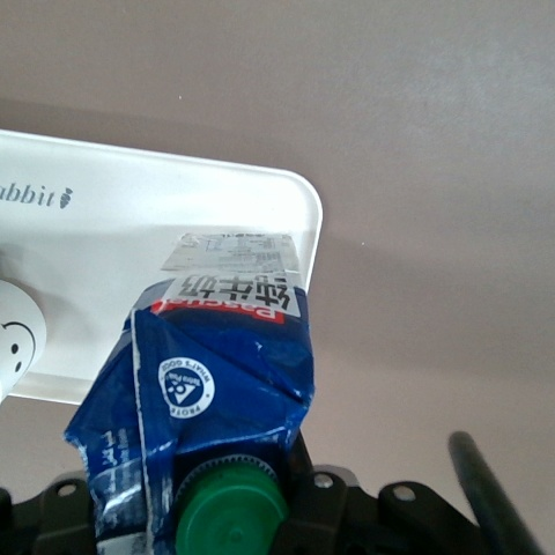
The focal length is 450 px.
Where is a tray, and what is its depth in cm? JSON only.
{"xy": [76, 222], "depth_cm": 34.2}
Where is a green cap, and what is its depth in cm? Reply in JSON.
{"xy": [234, 509], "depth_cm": 10.1}
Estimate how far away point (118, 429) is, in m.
0.111
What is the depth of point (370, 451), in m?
0.413
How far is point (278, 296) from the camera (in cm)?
15.1
